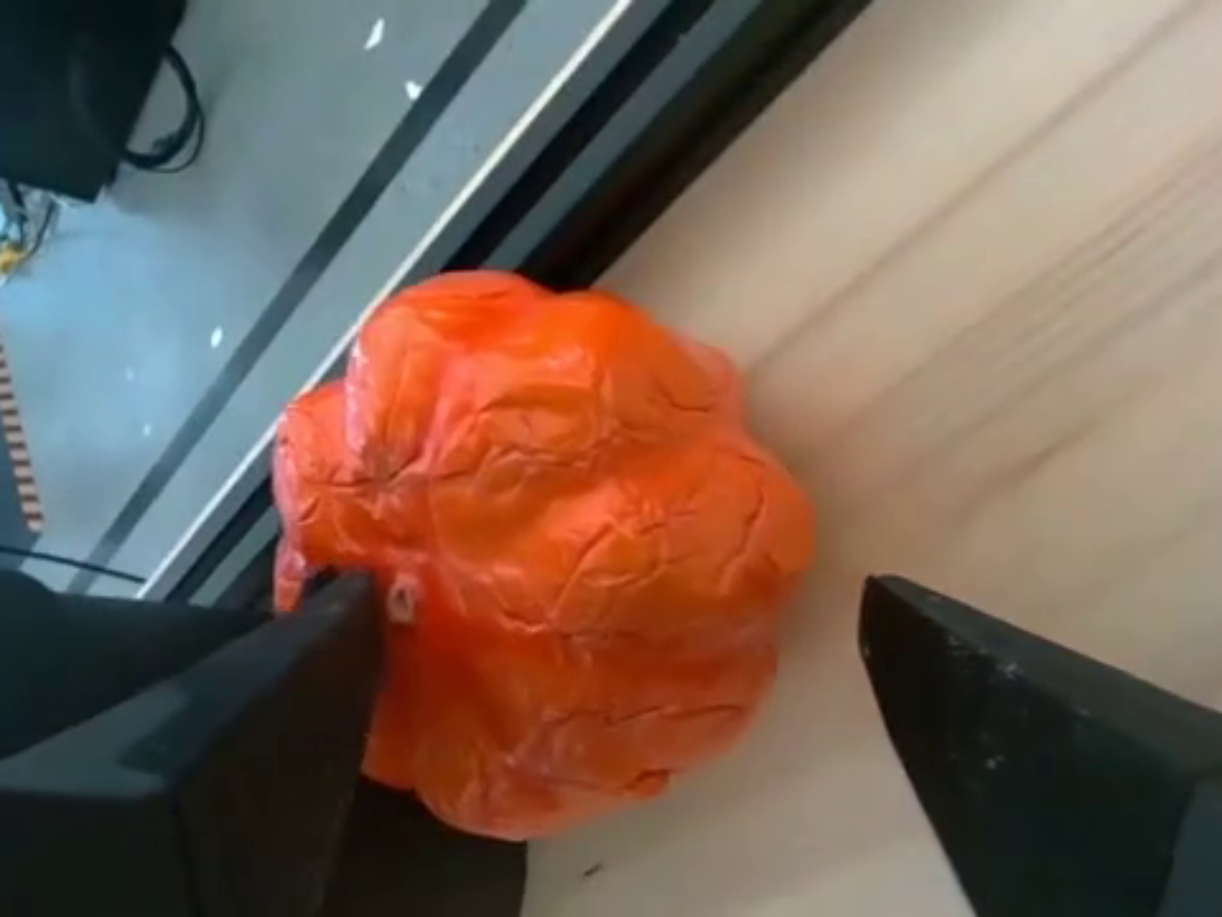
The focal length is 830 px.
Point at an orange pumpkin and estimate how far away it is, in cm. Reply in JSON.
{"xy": [525, 467], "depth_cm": 9.6}
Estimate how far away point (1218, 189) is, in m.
0.100
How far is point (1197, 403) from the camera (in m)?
0.100
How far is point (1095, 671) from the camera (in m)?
0.075
